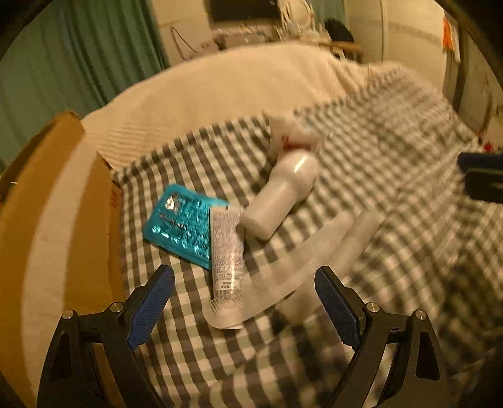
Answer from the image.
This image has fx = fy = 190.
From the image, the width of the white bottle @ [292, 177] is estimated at 2.8 cm.
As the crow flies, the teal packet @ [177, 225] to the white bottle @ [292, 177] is 10.5 cm.
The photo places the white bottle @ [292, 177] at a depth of 15.1 cm.
